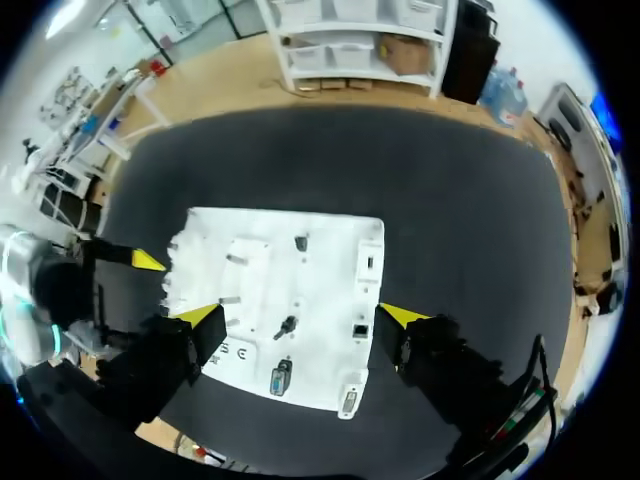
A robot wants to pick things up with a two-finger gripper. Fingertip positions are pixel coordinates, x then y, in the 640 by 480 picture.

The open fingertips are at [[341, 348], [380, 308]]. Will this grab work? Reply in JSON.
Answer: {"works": true}

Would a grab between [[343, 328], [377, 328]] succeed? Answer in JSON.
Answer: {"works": true}

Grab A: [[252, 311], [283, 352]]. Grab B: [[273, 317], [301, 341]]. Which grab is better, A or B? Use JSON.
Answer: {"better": "B", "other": "slips"}

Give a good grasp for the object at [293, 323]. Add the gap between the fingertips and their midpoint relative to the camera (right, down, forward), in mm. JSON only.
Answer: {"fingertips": [[269, 312], [307, 343]], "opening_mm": 58, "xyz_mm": [-24, 109, 228]}

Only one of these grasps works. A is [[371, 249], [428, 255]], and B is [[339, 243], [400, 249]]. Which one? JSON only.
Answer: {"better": "B", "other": "finger_hits_object"}

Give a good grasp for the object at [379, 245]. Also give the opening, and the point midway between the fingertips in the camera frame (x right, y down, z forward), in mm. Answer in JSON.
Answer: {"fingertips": [[347, 262], [390, 267]], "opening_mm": 50, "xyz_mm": [68, 35, 231]}

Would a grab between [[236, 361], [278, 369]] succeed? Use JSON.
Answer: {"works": false, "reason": "finger_hits_object"}

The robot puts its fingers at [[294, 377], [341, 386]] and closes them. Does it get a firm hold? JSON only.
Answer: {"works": false, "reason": "finger_hits_object"}

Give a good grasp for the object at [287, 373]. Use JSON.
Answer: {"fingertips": [[269, 372], [300, 376]]}

